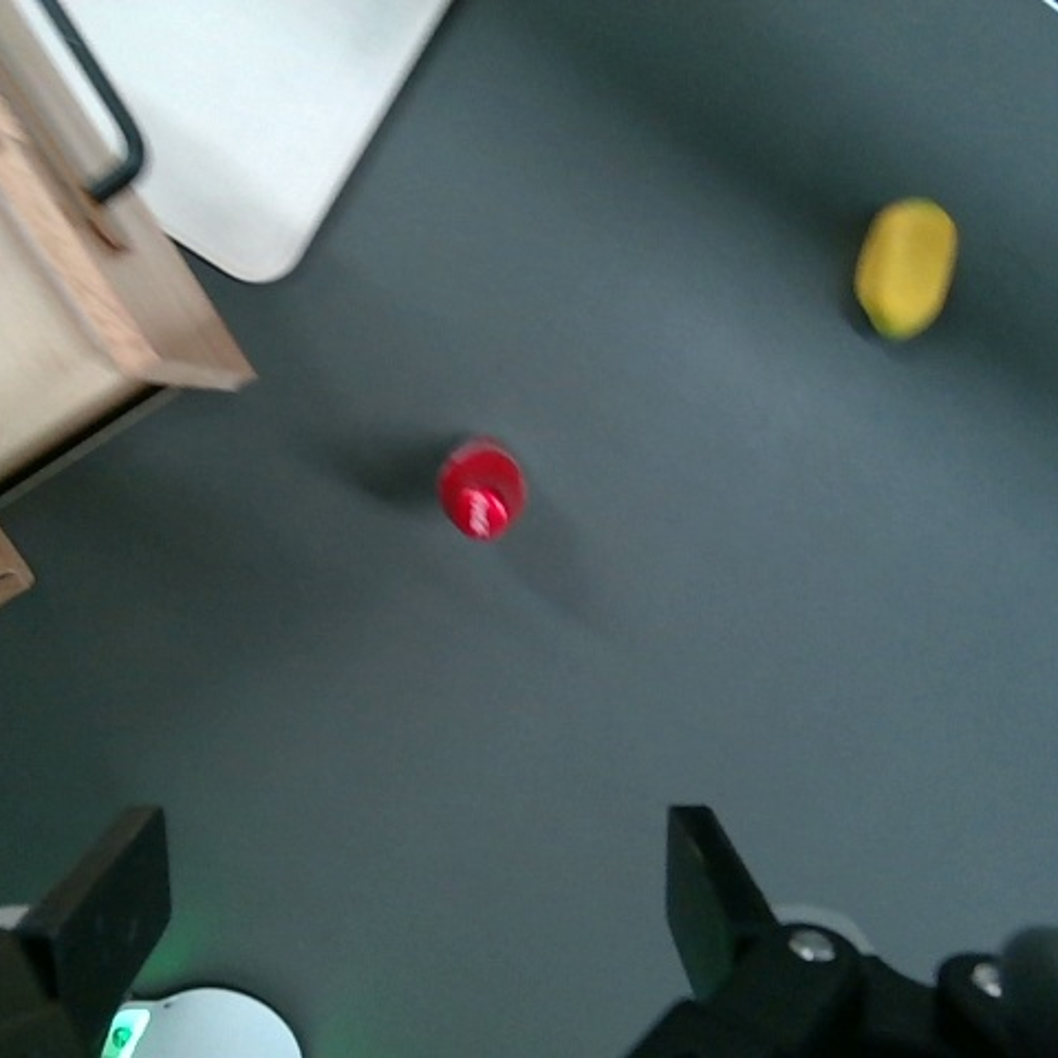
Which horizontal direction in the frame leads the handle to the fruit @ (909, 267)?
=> right
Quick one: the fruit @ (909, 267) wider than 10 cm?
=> no
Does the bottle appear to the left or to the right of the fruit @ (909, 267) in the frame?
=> left
